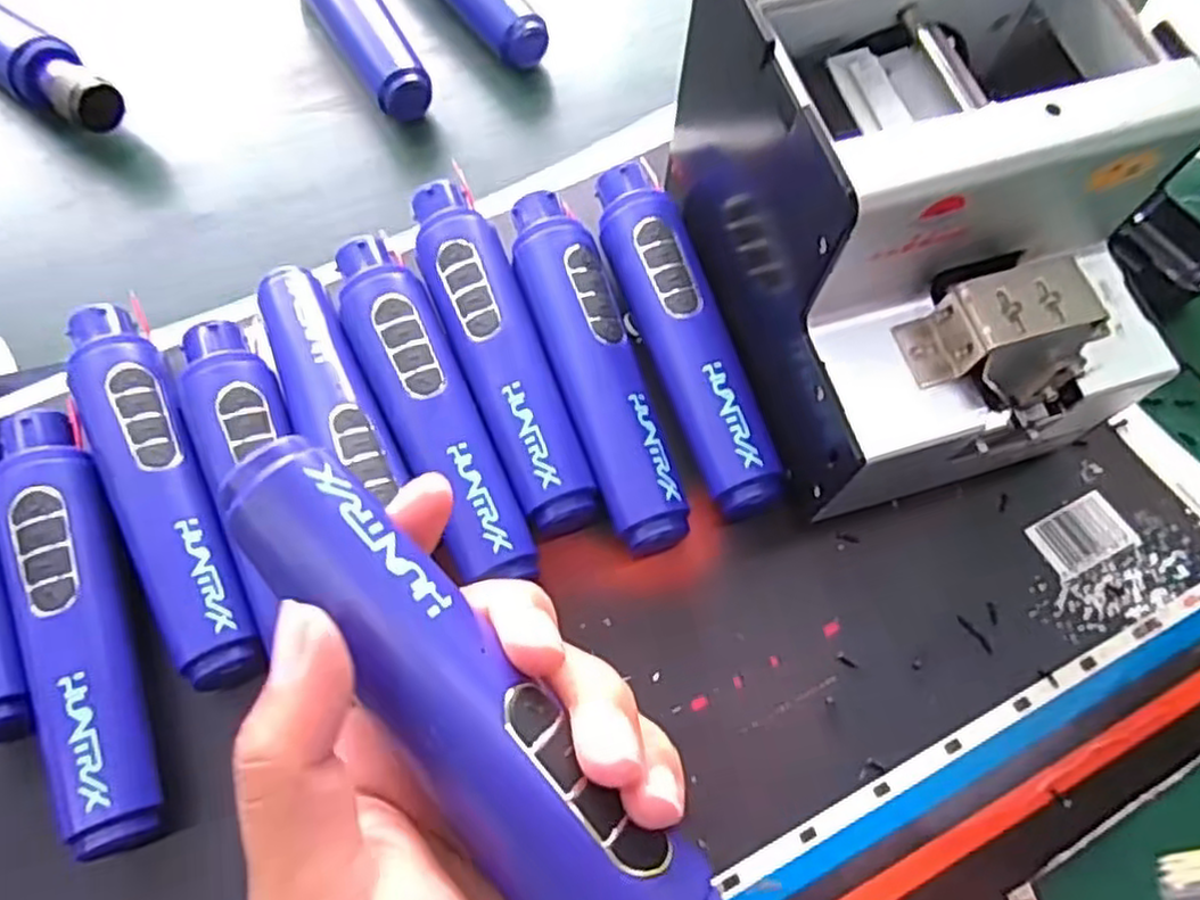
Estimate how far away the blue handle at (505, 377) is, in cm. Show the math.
Endpoints: (432, 181), (574, 530)
Actual size ≈ 16.8 cm
Size in the image = √((574 − 432)² + (530 − 181)²) = 377 px
Focal length ≈ 800 px
Distance from the camera = focal length × actual size / size in the image = 800 × 16.8 / 377 = 35.6 cm
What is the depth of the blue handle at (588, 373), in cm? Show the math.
Endpoints: (531, 193), (667, 548)
Actual size ≈ 16.8 cm
Size in the image = √((667 − 531)² + (548 − 193)²) = 380 px
Distance from the camera = focal length × actual size / size in the image = 800 × 16.8 / 380 = 35.4 cm
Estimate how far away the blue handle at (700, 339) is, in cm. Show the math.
Endpoints: (615, 166), (757, 511)
Actual size ≈ 16.8 cm
Size in the image = √((757 − 615)² + (511 − 166)²) = 373 px
Distance from the camera = focal length × actual size / size in the image = 800 × 16.8 / 373 = 36.0 cm
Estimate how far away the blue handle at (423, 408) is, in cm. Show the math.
Endpoints: (356, 238), (502, 577)
Actual size ≈ 16.0 cm
Size in the image = √((502 − 356)² + (577 − 238)²) = 369 px
Distance from the camera = focal length × actual size / size in the image = 800 × 16.0 / 369 = 34.7 cm
